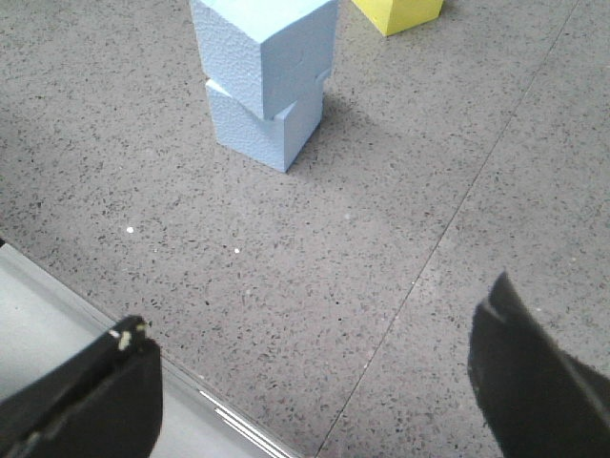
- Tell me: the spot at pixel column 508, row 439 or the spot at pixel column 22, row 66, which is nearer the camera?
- the spot at pixel column 508, row 439
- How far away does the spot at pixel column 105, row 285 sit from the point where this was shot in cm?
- 29.6 centimetres
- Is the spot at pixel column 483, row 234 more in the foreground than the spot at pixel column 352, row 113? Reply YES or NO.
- YES
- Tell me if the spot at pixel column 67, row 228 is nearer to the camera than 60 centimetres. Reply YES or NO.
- YES
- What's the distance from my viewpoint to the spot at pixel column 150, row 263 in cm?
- 30.4 centimetres
